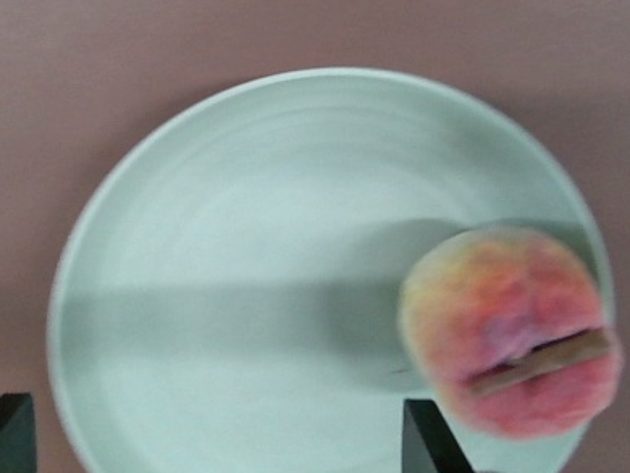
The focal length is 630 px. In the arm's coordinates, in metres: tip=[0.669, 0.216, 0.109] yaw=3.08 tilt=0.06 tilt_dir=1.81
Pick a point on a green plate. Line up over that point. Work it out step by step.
Green plate: pixel (230, 278)
Going straight down, the gripper lands at: (233, 279)
Error right in the picture ≈ -0.002 m
Error up in the picture ≈ 0.000 m
Picture right, in the arm's axes = (cos(yaw), sin(yaw)) = (cos(3.08), sin(3.08)) = (-0.998, 0.062)
Picture up, in the arm's axes = (-sin(yaw), cos(yaw)) = (-0.062, -0.998)
Move = error right × picture right + error up × picture up = -0.002 × (-0.998, 0.062) + 0.000 × (-0.062, -0.998) = (0.002, 0.000) m
Target = tip + move = (0.669, 0.216) + (0.002, 0.000) = (0.671, 0.216) m
Distance to move = √(0.002² + 0.000²) = 0.002 m
Already lined up (within 0.02 m)? 0.002 < 0.02, so yes
